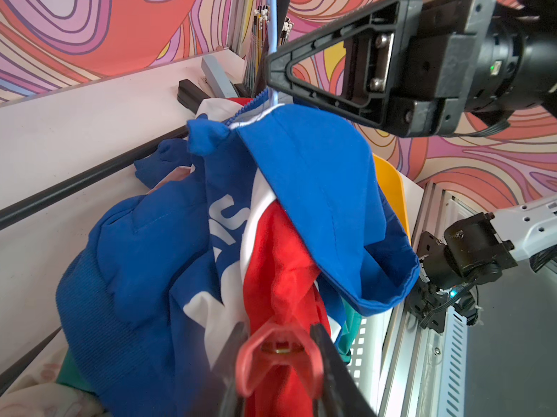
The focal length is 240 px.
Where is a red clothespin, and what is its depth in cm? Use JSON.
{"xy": [280, 345], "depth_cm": 8.3}
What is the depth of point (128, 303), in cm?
15.6
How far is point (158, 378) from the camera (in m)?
0.156
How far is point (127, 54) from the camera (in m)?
0.551
